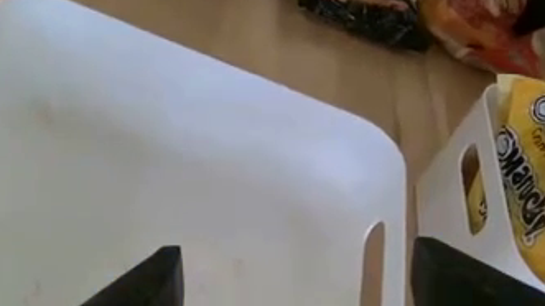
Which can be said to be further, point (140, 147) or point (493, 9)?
point (493, 9)

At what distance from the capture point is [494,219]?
0.266 meters

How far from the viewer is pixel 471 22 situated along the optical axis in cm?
45.8

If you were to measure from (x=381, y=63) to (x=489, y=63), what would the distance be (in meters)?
0.104

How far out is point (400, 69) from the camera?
1.455 ft

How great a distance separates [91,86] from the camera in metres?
0.265

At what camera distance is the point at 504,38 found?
1.549 ft

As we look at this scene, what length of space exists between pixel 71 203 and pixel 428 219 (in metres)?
0.207

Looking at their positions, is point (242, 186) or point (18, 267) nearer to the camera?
point (18, 267)

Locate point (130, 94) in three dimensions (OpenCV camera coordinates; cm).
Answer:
(-7.1, -2.9, 26.5)

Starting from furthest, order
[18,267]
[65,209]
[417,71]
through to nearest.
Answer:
[417,71] > [65,209] > [18,267]

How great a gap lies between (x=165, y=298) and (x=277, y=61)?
321 millimetres

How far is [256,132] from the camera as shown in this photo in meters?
0.272

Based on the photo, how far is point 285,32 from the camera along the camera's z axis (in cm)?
42.0

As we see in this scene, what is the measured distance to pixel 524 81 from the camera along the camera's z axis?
0.291 metres

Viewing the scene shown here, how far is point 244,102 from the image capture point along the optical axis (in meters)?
0.259

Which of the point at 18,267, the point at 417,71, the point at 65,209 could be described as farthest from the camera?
the point at 417,71

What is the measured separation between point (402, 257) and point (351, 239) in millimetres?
48

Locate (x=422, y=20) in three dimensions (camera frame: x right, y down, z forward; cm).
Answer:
(12.3, -10.9, 45.9)

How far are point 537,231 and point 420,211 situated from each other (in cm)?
10.6

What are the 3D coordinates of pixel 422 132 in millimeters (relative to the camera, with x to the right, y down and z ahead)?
(109, -15, 405)

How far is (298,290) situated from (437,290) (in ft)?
0.637

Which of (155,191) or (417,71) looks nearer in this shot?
(155,191)
